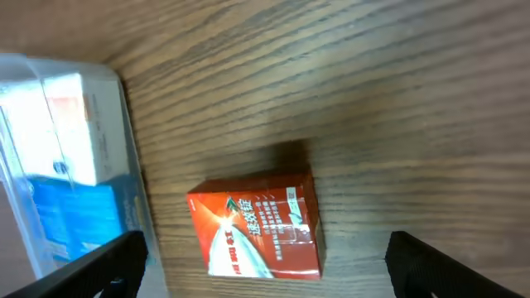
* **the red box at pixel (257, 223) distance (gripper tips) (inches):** 3.5
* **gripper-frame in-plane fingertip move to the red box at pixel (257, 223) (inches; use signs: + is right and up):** [-0.2, -2.1]
